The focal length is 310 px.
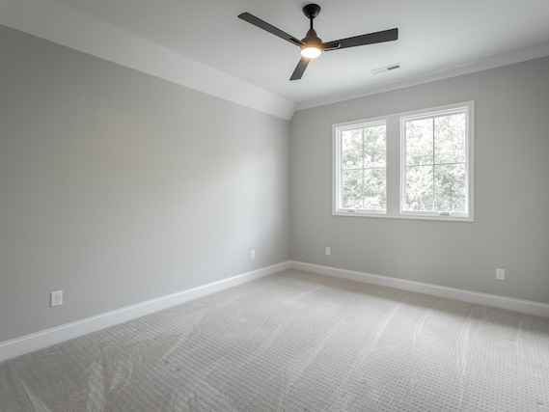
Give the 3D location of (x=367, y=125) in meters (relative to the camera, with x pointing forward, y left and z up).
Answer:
(4.39, -1.35, 1.16)

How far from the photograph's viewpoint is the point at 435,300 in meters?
3.58

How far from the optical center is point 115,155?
3.08 meters

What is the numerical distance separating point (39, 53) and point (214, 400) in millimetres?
2984

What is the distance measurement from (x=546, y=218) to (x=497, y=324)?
121 centimetres

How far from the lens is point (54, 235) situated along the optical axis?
8.79 feet

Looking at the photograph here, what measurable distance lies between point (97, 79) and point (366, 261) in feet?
12.7

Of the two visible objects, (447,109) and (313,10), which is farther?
(447,109)

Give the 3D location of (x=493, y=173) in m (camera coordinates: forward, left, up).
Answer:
(3.32, -2.45, 0.37)

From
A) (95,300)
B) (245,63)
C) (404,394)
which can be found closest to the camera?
(404,394)

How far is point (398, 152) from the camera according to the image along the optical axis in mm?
4037

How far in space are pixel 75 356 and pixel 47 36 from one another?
260cm

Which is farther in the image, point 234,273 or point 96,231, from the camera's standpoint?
point 234,273

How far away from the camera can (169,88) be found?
350 centimetres

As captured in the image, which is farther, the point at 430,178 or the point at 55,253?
the point at 430,178

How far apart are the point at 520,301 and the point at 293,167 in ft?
11.5

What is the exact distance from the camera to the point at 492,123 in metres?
3.32

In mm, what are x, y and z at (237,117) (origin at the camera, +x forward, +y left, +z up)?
(4327, 510, 1252)

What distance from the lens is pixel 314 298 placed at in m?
3.71

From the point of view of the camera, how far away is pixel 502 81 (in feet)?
10.7

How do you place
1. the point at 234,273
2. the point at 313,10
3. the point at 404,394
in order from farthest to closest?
the point at 234,273, the point at 313,10, the point at 404,394

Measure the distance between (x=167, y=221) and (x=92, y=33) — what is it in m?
1.90

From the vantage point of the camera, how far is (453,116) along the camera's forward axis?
3648 millimetres
